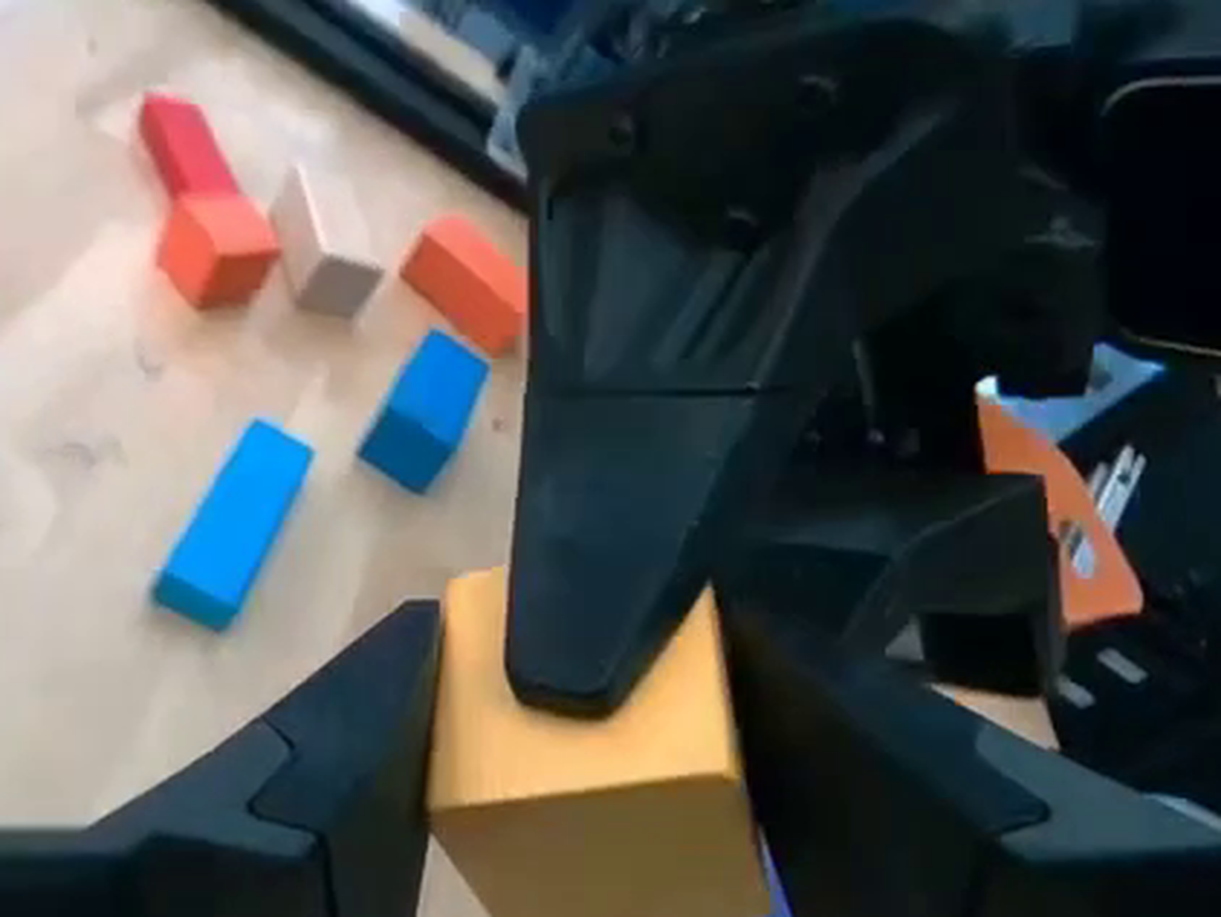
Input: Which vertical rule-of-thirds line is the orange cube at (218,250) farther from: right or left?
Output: right
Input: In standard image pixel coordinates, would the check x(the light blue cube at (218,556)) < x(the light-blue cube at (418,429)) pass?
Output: yes
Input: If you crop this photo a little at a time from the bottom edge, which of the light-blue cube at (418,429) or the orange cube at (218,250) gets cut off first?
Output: the light-blue cube
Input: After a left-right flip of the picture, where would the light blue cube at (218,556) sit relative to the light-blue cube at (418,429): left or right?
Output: right
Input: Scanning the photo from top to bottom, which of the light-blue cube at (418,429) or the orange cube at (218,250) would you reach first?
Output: the orange cube
